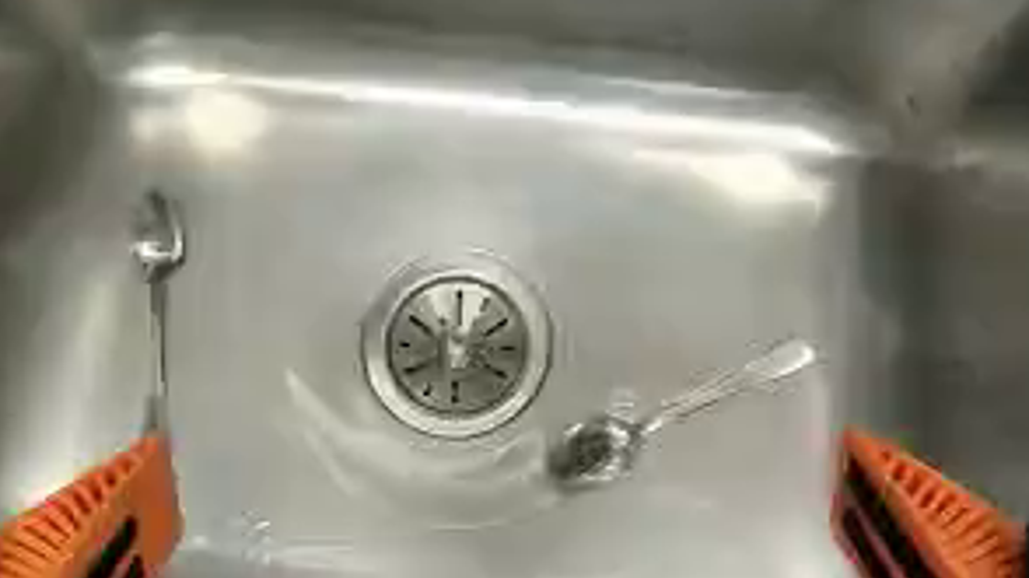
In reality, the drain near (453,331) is 11.0 cm wide.
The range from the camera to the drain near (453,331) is 50.2 cm.
